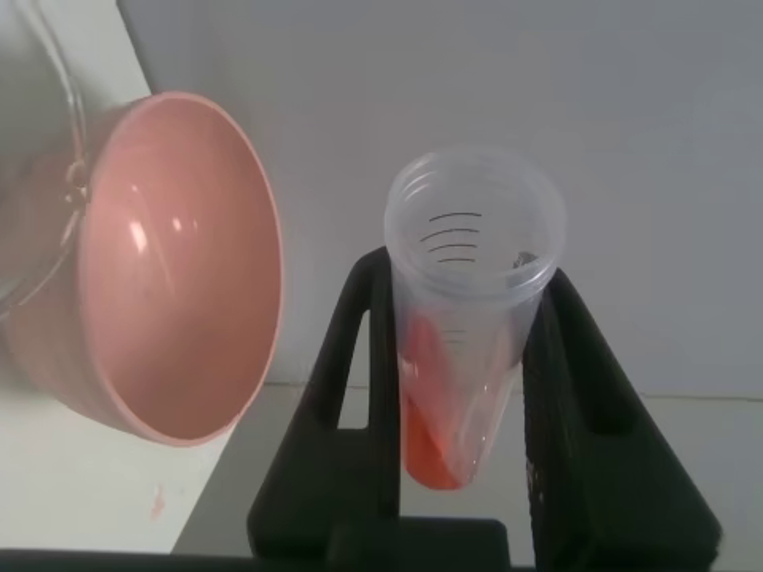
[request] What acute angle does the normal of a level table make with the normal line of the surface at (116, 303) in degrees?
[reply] 10 degrees.
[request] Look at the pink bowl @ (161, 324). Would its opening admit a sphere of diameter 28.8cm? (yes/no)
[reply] No.
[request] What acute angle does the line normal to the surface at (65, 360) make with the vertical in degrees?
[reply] 76 degrees.
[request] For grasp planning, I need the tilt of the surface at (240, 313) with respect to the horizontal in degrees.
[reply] 70 degrees.
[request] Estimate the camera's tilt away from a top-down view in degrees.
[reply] 76 degrees.
